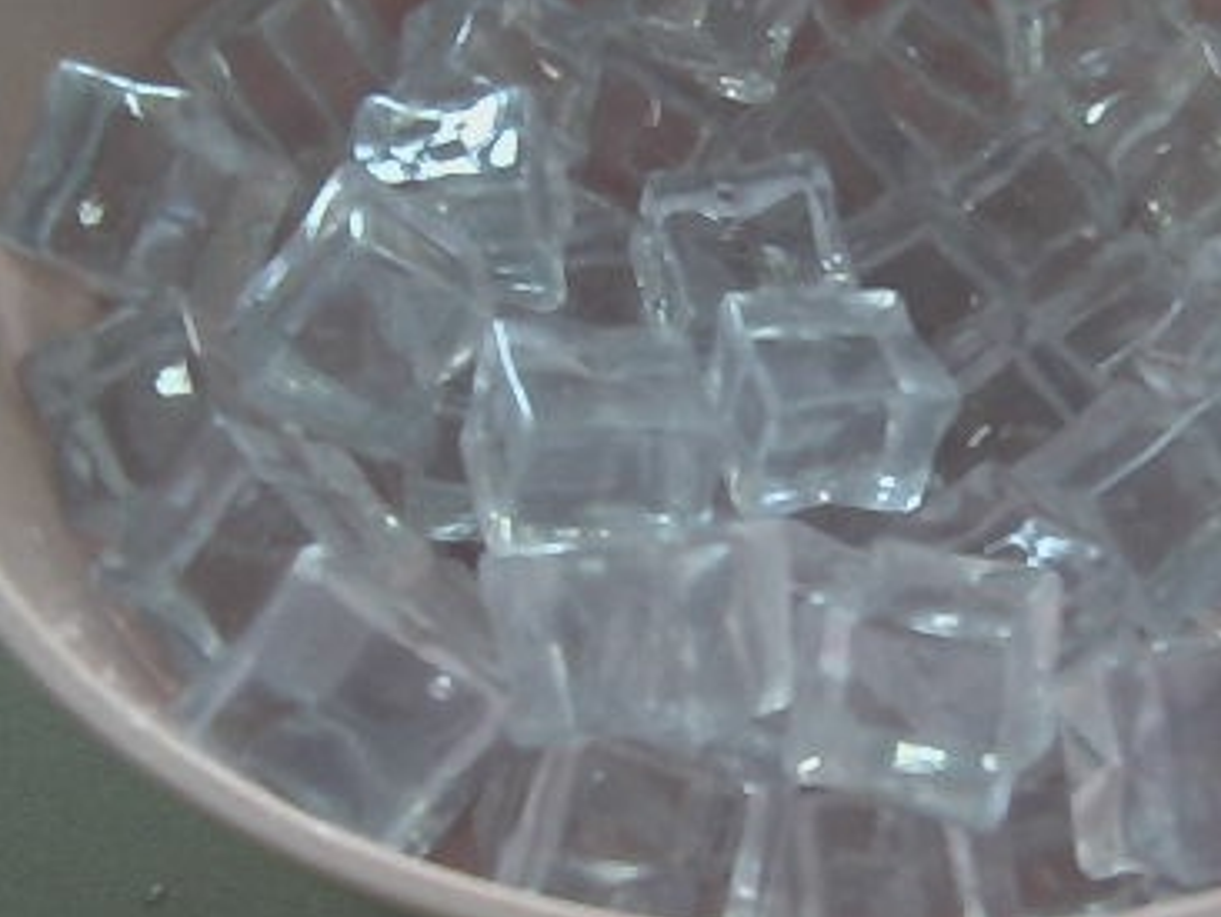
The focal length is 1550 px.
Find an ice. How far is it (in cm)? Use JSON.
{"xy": [839, 401], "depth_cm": 18.3}
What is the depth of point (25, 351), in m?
0.169
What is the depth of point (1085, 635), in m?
0.168
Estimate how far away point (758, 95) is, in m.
0.221
